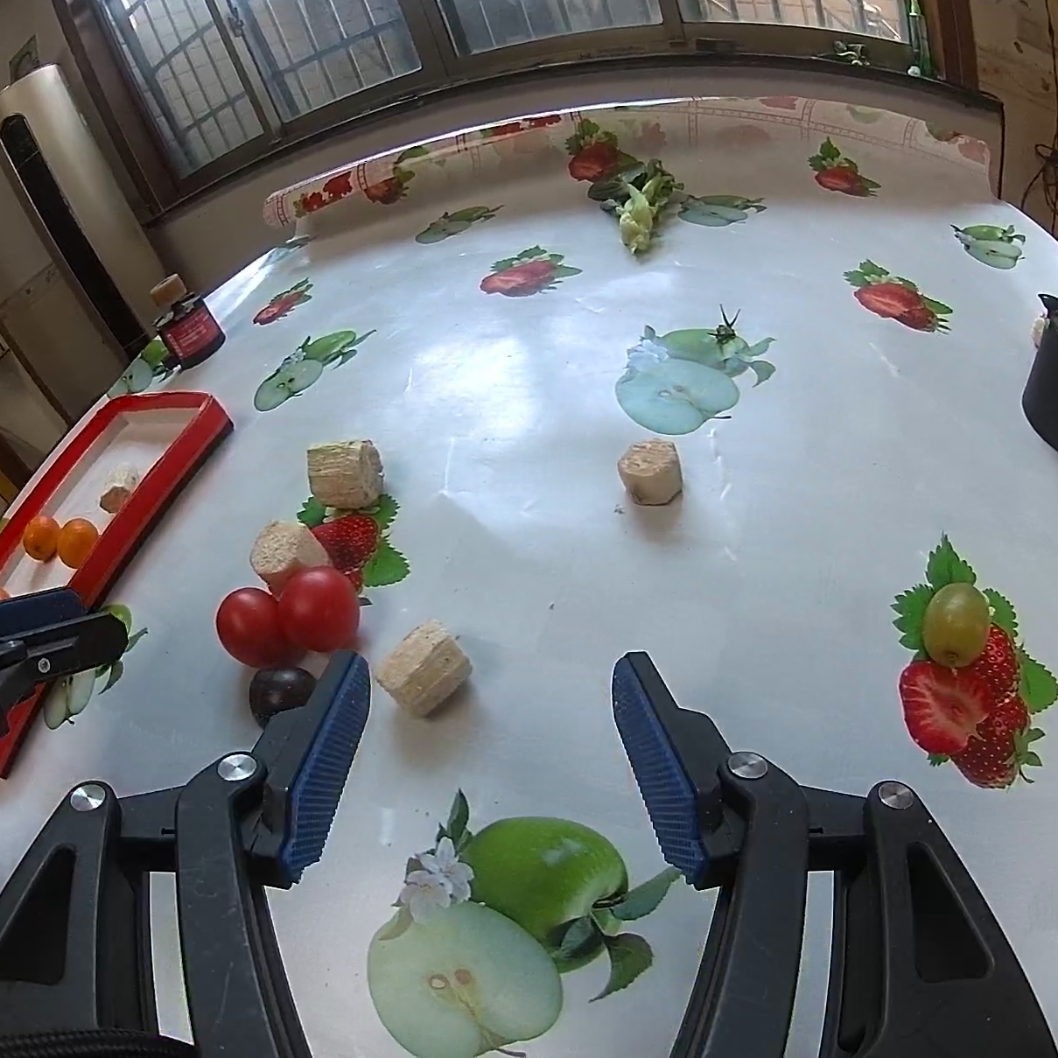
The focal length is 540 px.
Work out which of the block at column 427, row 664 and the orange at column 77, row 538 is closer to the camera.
The block.
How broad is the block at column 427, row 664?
3 cm.
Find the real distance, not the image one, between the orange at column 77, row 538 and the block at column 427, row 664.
28 cm.
